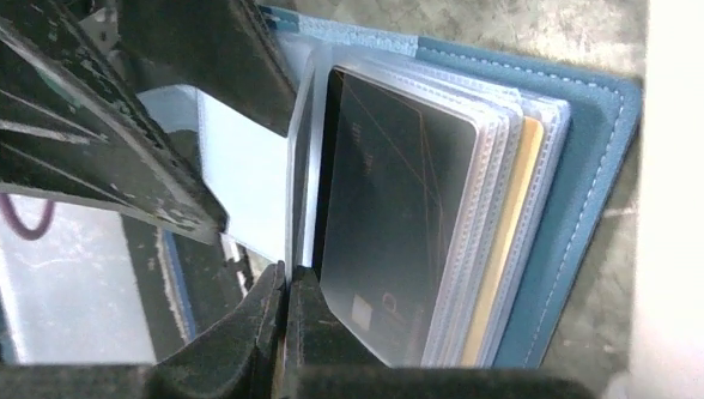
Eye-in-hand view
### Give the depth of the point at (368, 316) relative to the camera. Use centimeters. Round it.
17 centimeters.

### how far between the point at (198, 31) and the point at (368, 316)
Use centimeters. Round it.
11 centimeters.

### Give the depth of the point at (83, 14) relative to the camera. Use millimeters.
172 millimeters.

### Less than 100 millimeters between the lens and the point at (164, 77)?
Nope.

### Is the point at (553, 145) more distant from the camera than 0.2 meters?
Nope.

